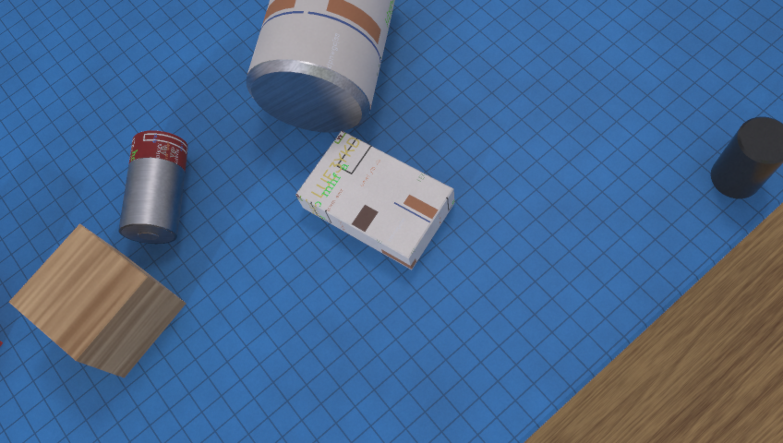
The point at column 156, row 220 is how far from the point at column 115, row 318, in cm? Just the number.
6.6
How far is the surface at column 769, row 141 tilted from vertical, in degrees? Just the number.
90
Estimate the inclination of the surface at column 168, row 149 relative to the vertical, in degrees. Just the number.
46
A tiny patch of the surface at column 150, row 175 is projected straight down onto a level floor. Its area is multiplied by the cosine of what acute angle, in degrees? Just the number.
15
